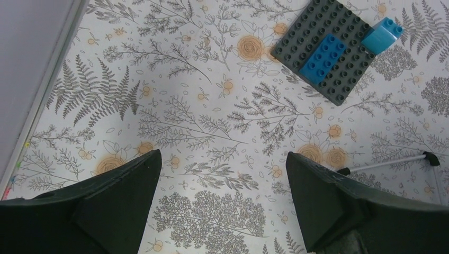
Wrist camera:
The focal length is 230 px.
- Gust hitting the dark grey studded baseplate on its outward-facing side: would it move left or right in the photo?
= left
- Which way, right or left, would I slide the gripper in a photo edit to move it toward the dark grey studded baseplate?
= right
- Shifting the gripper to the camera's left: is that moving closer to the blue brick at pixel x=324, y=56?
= no
